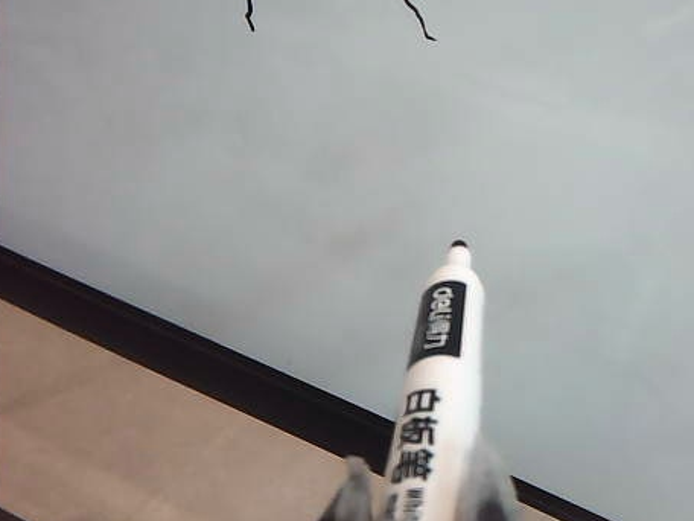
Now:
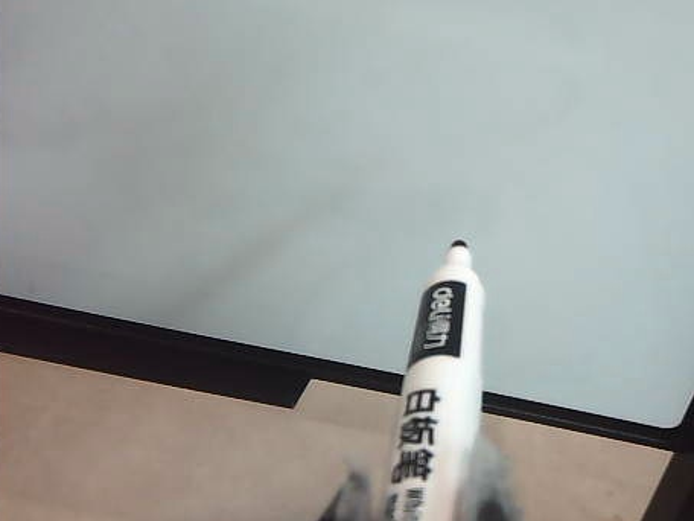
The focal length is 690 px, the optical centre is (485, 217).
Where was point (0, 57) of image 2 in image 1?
[312, 175]
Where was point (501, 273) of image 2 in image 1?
out of view
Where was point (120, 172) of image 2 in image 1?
[388, 284]
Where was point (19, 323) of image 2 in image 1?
[269, 394]
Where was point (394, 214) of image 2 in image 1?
[632, 365]
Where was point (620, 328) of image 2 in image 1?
out of view
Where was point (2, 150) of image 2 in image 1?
[293, 248]
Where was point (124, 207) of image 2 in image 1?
[382, 313]
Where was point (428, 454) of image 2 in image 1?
on the gripper
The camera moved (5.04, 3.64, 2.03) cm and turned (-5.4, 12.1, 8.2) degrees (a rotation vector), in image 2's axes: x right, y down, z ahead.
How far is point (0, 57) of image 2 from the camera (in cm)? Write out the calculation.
In image 1: (312, 175)
Lens distortion: small
Corrected for the turn = (312, 175) rotated by (5.4, -12.1, -8.2) degrees = (134, 142)
Disparity in x = 134 - 0 = 134 px
Pixels from centre = 134 - 485 = -351 px
Depth = (focal length * move right - pixels from centre * move ahead) / disparity = (690 * 5.04 - (-351) * 2.03) / 134 = (3477.6 - (-712.53)) / 134 = 4190.13 / 134 = 31.3 cm
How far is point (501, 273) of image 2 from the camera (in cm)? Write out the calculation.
In image 1: out of view, so can't triangulate
Depth by eye: about 34.9 cm
